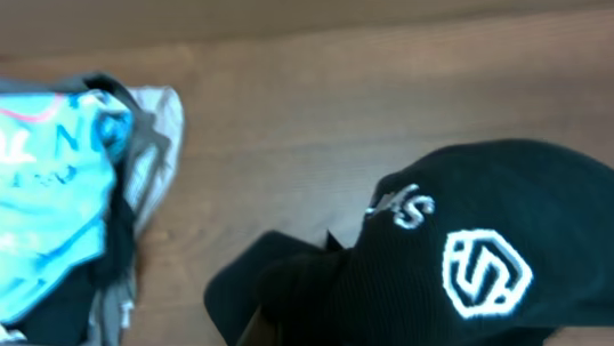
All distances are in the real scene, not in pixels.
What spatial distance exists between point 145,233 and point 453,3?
0.478 m

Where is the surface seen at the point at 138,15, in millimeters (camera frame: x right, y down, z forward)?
(-202, -189, 438)

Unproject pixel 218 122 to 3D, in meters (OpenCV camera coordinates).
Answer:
(-0.110, -0.062, 0.455)

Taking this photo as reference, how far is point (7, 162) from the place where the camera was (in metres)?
0.293

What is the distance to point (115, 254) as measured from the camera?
0.318 metres

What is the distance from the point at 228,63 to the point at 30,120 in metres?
0.242

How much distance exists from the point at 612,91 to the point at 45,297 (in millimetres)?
655

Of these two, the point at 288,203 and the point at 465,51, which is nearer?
the point at 288,203

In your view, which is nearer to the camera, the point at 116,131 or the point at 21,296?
the point at 21,296

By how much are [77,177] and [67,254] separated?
0.202 ft

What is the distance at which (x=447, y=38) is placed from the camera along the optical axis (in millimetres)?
500

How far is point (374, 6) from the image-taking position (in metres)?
0.474

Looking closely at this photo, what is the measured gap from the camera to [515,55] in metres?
0.492

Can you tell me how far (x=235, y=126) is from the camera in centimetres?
45.4

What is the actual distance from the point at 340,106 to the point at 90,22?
0.320 metres

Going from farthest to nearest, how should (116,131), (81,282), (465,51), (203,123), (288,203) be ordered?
(465,51), (203,123), (288,203), (116,131), (81,282)

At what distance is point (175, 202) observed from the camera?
42.1 cm

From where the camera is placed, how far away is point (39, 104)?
1.048 feet

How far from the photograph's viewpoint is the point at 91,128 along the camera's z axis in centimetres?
30.1

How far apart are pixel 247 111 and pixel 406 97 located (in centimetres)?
20.0

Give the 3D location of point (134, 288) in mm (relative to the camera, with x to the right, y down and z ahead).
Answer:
(-174, 116, 362)

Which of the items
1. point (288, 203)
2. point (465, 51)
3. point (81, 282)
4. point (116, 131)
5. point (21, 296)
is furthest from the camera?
point (465, 51)
